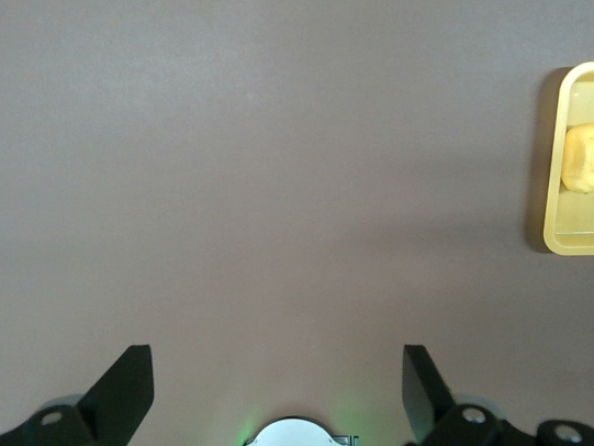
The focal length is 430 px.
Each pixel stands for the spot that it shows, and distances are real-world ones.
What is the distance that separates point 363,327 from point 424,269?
131 millimetres

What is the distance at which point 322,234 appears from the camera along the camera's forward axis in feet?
2.076

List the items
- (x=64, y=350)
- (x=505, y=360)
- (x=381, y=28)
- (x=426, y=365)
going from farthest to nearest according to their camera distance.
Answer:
(x=64, y=350) → (x=505, y=360) → (x=381, y=28) → (x=426, y=365)

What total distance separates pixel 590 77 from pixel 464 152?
0.183 metres

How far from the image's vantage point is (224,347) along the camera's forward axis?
2.271 feet

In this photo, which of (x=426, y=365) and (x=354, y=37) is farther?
(x=354, y=37)

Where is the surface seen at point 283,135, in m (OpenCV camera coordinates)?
(-0.018, -0.124, 0.601)

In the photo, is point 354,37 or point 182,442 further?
point 182,442

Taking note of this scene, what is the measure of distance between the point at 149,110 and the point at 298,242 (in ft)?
0.937

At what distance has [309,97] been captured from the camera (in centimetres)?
58.5

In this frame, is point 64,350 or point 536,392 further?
point 64,350

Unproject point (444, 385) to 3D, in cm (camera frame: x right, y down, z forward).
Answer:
(4.2, 4.6, 12.1)

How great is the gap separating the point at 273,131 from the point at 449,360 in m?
0.447

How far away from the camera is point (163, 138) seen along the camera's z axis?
0.614 m

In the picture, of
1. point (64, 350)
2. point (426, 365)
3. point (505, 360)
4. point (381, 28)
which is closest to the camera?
point (426, 365)

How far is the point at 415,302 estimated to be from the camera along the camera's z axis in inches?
25.56

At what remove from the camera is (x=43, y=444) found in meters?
0.096

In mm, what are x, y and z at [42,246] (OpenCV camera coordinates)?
(-399, 37, 671)

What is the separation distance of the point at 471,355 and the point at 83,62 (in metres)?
0.723

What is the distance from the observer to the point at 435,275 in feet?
2.088

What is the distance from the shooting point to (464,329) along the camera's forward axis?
0.654 meters

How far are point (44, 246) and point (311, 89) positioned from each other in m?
0.478

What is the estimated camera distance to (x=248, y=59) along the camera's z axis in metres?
0.578
